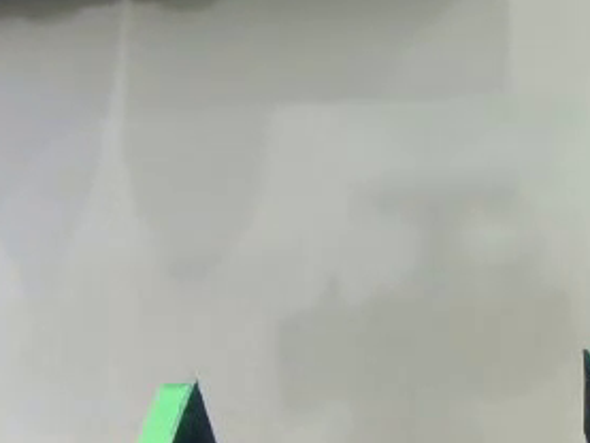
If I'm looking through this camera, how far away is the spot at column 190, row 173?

436 millimeters

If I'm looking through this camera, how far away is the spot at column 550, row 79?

405 millimeters

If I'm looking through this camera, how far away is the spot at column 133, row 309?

439 millimeters

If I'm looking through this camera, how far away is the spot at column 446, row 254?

412 millimeters

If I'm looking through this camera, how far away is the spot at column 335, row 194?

422 millimeters

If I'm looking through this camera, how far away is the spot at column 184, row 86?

438 millimeters

